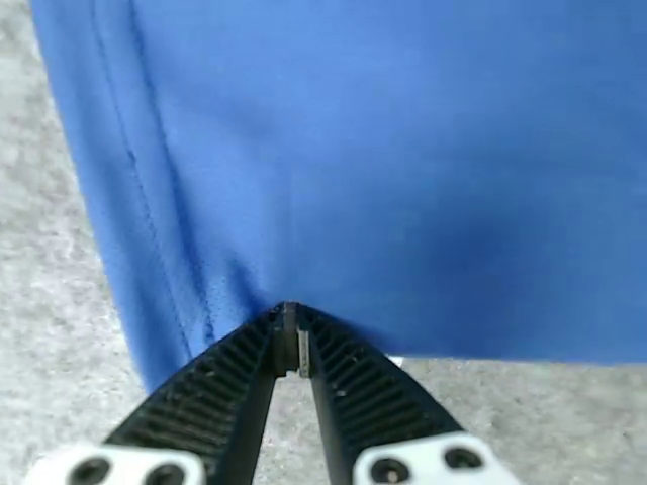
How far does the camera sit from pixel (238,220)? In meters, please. 0.114
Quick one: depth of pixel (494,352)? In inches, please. 5.2
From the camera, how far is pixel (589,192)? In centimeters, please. 11.2
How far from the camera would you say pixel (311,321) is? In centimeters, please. 11.6
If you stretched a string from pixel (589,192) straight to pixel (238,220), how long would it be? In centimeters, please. 8.6
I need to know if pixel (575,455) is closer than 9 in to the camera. Yes
